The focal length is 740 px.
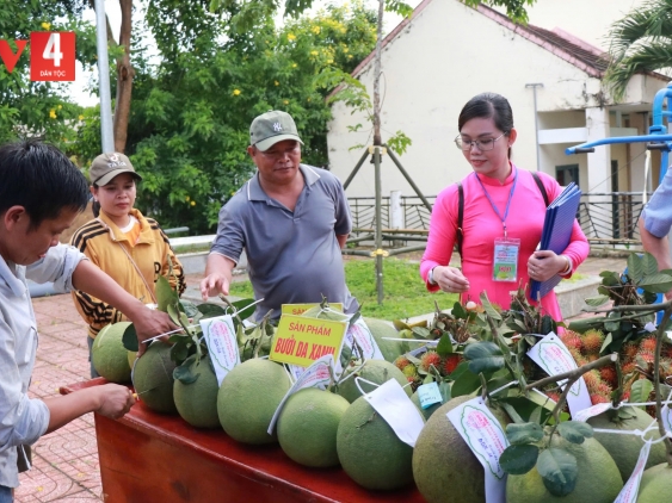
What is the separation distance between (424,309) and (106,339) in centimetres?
464

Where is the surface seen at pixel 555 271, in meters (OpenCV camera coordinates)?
(0.76, 0.07, 2.55)

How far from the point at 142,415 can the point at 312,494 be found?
2.63ft

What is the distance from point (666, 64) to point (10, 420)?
10.3 m

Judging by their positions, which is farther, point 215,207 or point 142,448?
point 215,207

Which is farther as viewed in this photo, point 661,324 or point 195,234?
point 195,234

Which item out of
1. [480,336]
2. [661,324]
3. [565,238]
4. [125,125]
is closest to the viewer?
[661,324]

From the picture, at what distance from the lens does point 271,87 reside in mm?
13377

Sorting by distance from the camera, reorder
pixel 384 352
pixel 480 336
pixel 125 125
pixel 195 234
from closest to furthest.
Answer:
pixel 480 336 → pixel 384 352 → pixel 125 125 → pixel 195 234

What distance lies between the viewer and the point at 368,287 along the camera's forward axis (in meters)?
8.24

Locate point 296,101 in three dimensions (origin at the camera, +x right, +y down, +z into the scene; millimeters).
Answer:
(-735, -2802, 13882)

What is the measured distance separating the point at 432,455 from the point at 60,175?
0.99 m

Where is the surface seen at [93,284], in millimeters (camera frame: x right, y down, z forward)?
(-724, 98, 2234)

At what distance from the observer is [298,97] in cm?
1397

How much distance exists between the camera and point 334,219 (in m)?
3.17

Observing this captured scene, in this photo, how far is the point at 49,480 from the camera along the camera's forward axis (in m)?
3.87

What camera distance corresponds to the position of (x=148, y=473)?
215 cm

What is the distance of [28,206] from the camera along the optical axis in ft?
5.32

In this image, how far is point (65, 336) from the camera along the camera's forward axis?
7.14m

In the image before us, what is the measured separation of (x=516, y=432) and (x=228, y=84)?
1223 cm

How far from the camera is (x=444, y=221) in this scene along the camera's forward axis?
9.43 feet

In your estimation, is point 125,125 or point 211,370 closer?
point 211,370

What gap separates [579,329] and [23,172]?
1.34m
